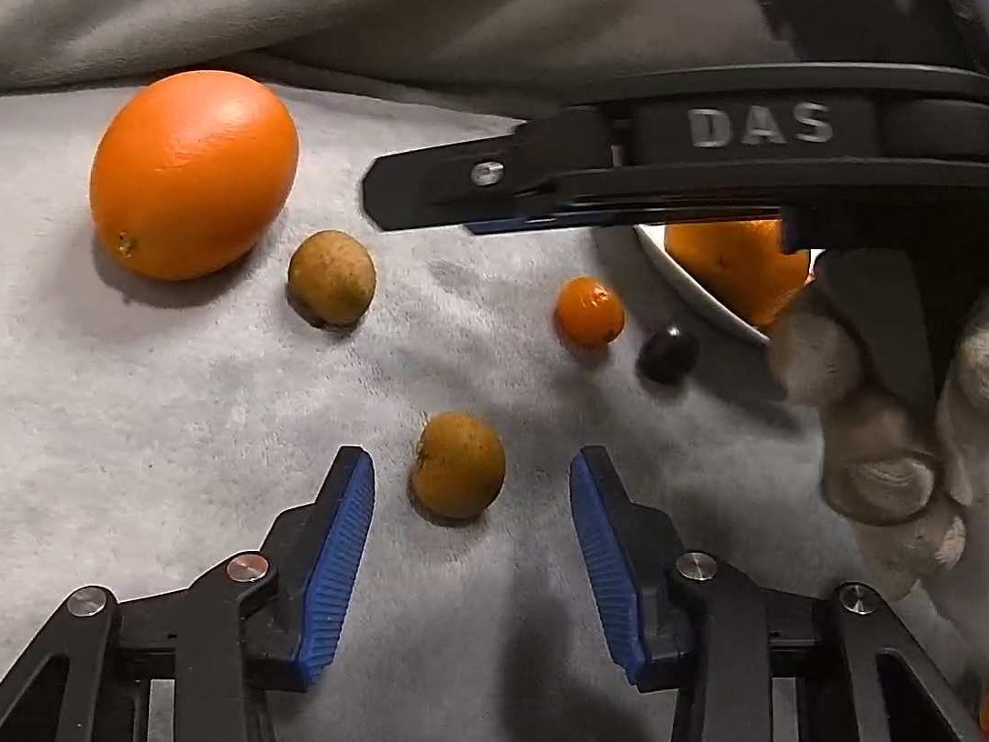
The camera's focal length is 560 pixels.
Scanning the image like a line of English text, which would you come to first, the dark fruit @ 673,350 or the large orange @ 193,170?
A: the dark fruit
B: the large orange
B
Would the dark fruit @ 673,350 take up less of the picture if it were relocated to the large orange @ 193,170's position?
A: no
B: yes
A
Comparing closeness to the camera, which of these claims is accurate: the large orange @ 193,170 is nearer or the dark fruit @ 673,350 is nearer?
A: the large orange is nearer
B: the dark fruit is nearer
A
If this photo were mirrored top-to-bottom, would the large orange @ 193,170 appear on the right or left of the dark fruit @ 673,350?
A: left
B: right
A
With a single light equally far from each, which of the large orange @ 193,170 or the tiny orange fruit @ 586,309 would shade a bigger patch of the surface behind it?
A: the large orange
B: the tiny orange fruit
A
Which would more easily pass through a narrow gap, the tiny orange fruit @ 586,309 or the large orange @ 193,170?
A: the tiny orange fruit
B: the large orange
A
